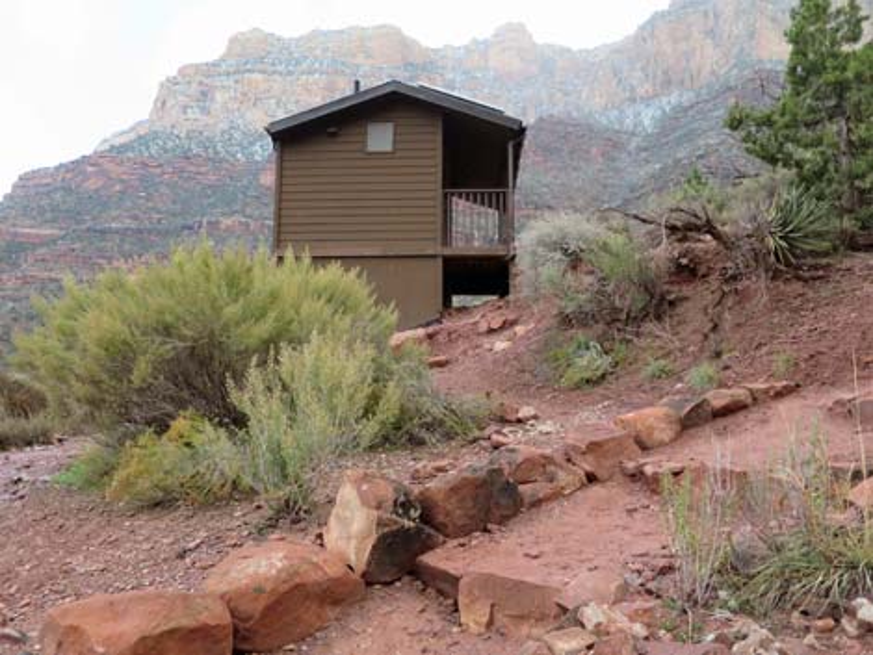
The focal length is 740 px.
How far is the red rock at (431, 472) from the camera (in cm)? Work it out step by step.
Edge pixels: (409, 477), (453, 462)
True size ≈ 25.2 cm
Size in pixels = √((453 - 409)² + (477 - 462)²) = 46 px
Depth = focal length × true size / size in pixels = 740 × 25.2 / 46 = 405.4 cm
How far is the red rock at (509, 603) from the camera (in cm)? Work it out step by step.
Edge pixels: (456, 601), (562, 609)
True size ≈ 36.7 cm
Size in pixels = √((562 - 456)² + (609 - 601)²) = 106 px
Depth = focal length × true size / size in pixels = 740 × 36.7 / 106 = 256.2 cm
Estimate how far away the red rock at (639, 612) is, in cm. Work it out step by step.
Edge pixels: (614, 605), (661, 625)
True size ≈ 15.7 cm
Size in pixels = √((661 - 614)² + (625 - 605)²) = 51 px
Depth = focal length × true size / size in pixels = 740 × 15.7 / 51 = 227.8 cm
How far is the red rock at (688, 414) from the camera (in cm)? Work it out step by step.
Edge pixels: (660, 404), (710, 404)
True size ≈ 32.1 cm
Size in pixels = 710 - 660 = 50 px
Depth = focal length × true size / size in pixels = 740 × 32.1 / 50 = 475.1 cm
